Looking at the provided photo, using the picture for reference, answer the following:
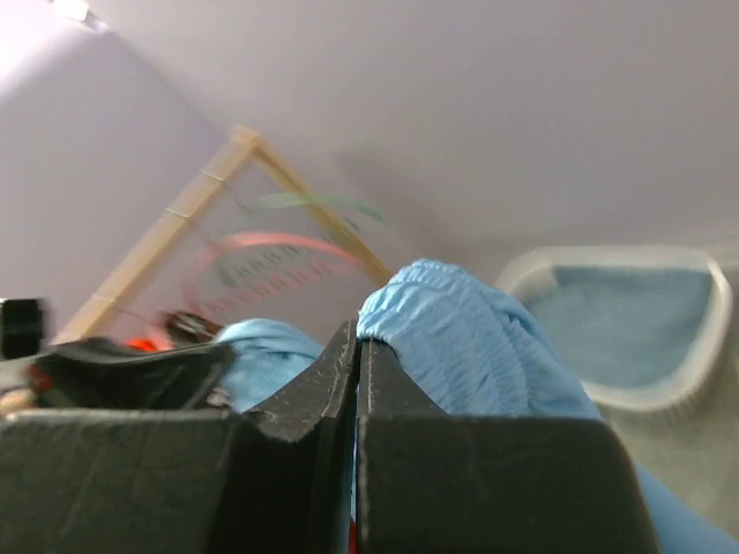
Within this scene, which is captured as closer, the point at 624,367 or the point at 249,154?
the point at 624,367

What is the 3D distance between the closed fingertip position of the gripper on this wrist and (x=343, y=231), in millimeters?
730

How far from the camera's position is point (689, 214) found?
2.217ft

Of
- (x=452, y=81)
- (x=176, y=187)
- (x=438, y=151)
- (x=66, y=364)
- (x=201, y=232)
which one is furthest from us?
(x=176, y=187)

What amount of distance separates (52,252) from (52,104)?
0.877 ft

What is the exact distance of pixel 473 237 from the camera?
930 mm

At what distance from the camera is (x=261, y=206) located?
808 mm

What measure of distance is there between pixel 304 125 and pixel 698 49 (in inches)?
24.72

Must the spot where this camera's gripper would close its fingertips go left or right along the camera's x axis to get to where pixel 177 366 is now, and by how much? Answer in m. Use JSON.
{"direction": "left", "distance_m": 0.133}

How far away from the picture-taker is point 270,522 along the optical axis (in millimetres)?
45

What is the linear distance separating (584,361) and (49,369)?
0.67 m

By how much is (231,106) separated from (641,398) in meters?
0.89

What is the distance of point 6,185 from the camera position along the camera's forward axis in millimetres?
747

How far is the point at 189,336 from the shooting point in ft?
2.32

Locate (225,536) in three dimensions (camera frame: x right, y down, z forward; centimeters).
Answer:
(-1.1, 1.9, 3.3)

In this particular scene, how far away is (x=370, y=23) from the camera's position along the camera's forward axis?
64.9 cm

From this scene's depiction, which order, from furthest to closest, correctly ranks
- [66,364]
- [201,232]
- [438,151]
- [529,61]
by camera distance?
1. [438,151]
2. [201,232]
3. [529,61]
4. [66,364]

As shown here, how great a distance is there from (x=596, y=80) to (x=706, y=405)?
1.455 ft

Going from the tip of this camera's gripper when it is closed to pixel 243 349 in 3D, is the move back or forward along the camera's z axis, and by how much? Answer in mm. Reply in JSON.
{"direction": "forward", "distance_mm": 161}

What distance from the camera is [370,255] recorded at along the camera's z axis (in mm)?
909

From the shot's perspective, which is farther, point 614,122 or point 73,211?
point 73,211

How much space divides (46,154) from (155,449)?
96.9 centimetres

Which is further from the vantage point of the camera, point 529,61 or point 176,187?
point 176,187

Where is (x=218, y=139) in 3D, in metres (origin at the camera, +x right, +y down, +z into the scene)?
(-0.351, -0.298, 0.990)

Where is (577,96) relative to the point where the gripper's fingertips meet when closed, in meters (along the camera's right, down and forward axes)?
(0.274, -0.259, 0.458)

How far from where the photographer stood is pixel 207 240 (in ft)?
2.51

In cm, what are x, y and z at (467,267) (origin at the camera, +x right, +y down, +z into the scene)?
(19.9, -1.7, 102.0)
